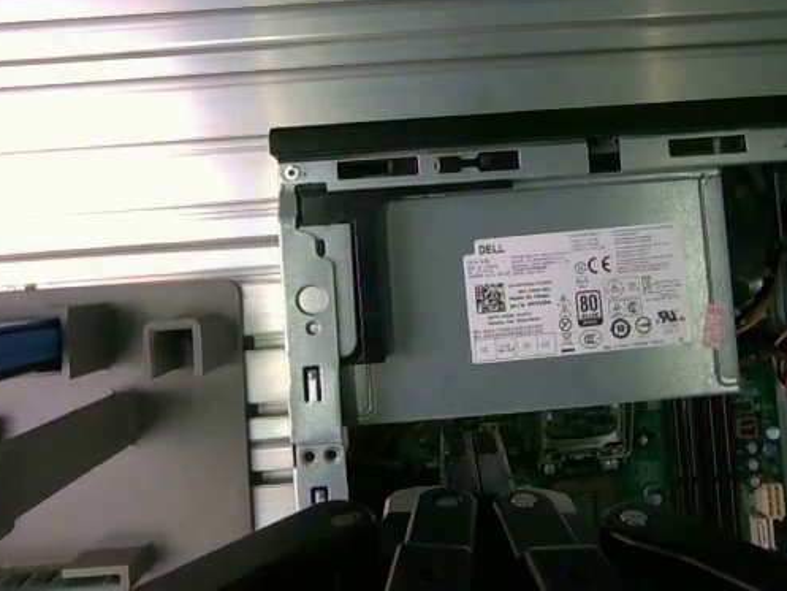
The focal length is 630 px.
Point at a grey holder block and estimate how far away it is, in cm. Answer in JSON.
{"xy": [201, 344], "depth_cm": 32.5}
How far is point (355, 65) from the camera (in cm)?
38.1
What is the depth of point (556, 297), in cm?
21.7
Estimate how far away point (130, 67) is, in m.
0.377
